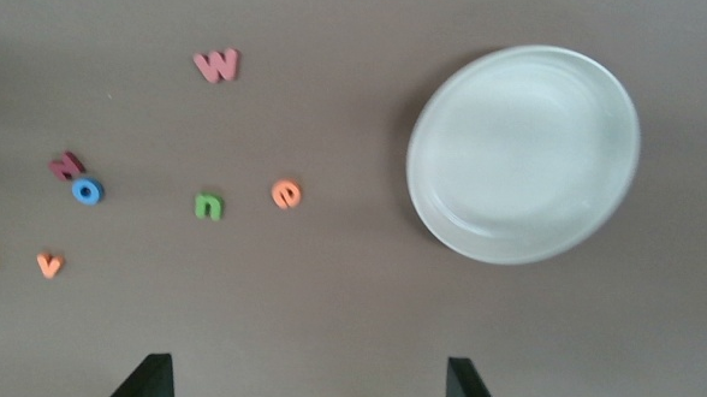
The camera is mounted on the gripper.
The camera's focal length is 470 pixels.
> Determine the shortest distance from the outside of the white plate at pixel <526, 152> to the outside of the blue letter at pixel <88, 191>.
Around 286 mm.
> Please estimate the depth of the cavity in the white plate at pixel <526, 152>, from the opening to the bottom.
Around 21 mm.
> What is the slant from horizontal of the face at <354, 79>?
Around 0°.
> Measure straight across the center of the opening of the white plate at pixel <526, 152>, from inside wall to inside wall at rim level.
Around 190 mm.
